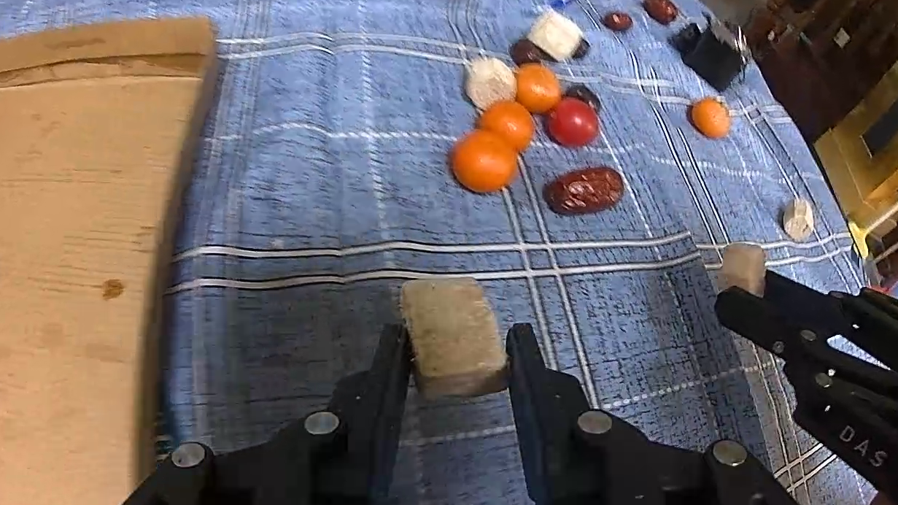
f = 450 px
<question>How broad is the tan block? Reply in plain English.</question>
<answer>I'd say 22 millimeters.</answer>
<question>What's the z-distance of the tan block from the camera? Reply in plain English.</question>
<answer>I'd estimate 105 millimeters.</answer>
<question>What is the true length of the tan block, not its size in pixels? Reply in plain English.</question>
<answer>I'd put the tan block at 31 millimeters.</answer>
